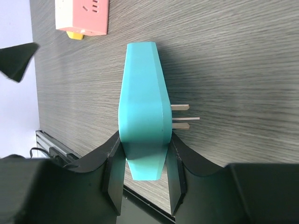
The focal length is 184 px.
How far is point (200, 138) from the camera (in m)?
0.180
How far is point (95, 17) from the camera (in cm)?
26.0
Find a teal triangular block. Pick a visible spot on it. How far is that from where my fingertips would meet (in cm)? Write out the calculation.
Where the fingertips would meet: at (146, 133), depth: about 14.9 cm
Teal triangular block: at (141, 107), depth: about 10.7 cm
Ahead = object depth - fingertip depth = 10.7 - 14.9 = -4.2 cm
Right of the fingertips: about -0.2 cm
Down from the fingertips: about -2.0 cm
Straight-line distance = sqrt(ahead^2 + right^2 + down^2) = sqrt((-4.2)^2 + (-0.2)^2 + (-2.0)^2) = 4.7 cm
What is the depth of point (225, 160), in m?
0.163
